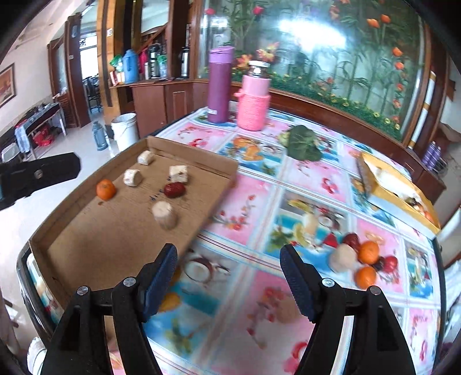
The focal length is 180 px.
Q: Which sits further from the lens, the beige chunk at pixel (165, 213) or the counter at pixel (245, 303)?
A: That's the beige chunk.
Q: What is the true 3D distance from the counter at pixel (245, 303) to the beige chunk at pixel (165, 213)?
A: approx 133 mm
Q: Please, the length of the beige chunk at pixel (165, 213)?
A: Roughly 38 mm.
